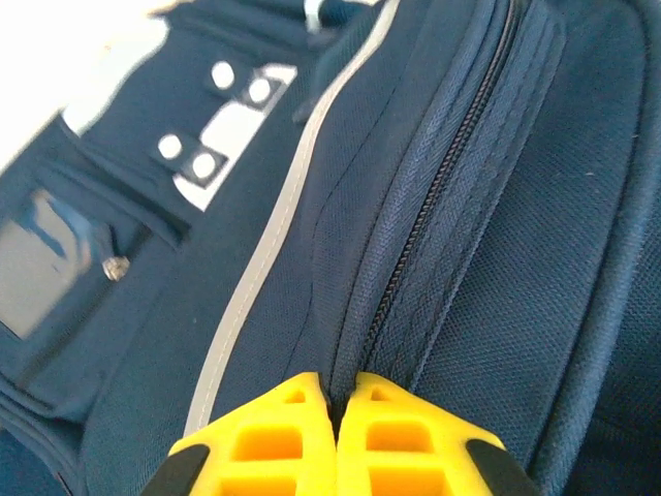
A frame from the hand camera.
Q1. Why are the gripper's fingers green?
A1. The gripper's fingers are actually yellow, not green.

Q2. How far away from the viewer does the zipper at (434,196) sit, in inches? A rough figure will do.
A2. 4

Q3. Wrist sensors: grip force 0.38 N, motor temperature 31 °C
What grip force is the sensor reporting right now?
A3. 0.38 N

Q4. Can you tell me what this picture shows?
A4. A yellow gripper is up close against a navy blue fabric item with a dark zipper, pale piping and snap fasteners.

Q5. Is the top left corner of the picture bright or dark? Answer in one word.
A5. Bright

